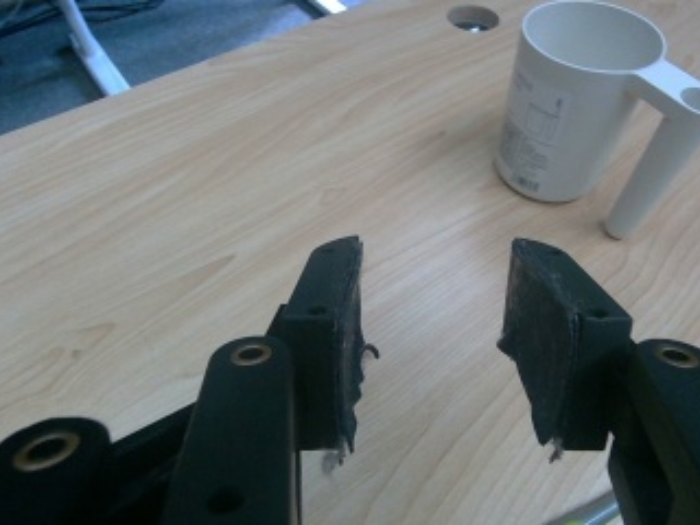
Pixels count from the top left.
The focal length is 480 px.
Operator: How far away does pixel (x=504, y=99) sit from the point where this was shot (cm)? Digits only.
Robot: 36.4
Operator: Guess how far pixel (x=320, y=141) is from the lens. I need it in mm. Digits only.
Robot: 340
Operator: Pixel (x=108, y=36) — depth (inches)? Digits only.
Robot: 59.8
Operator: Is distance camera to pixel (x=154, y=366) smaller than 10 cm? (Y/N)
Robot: N
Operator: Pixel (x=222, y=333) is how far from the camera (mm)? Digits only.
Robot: 254
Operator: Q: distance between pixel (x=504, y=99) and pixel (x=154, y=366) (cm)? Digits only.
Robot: 30.7
